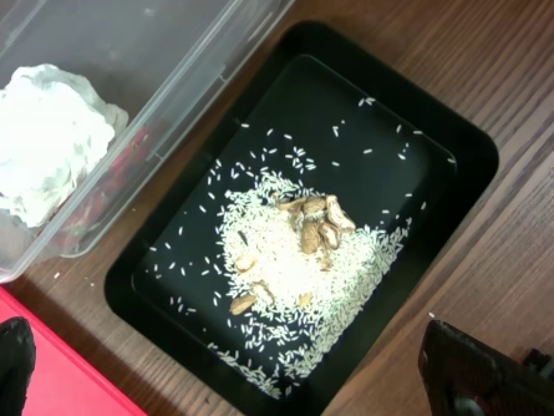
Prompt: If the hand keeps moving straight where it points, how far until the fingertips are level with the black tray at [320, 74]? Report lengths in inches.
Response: 10.9 inches

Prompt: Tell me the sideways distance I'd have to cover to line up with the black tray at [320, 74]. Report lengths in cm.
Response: 7.7 centimetres to the right

